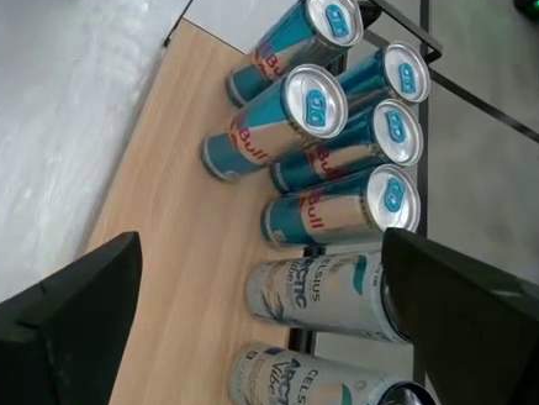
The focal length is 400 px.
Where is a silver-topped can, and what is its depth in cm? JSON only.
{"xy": [339, 212], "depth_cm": 29.2}
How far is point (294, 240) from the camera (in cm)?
34.4
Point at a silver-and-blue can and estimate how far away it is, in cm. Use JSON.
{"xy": [381, 138], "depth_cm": 29.1}
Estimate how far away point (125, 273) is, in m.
0.089
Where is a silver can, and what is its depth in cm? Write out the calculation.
Pixel: (321, 293)
Edge pixels: (326, 256), (326, 331)
Apparent span = 331 - 256 = 75 px
Actual span: about 5.1 cm
Distance = focal length * actual span / apparent span = 400 * 5.1 / 75 = 27.2 cm
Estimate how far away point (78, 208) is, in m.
0.357
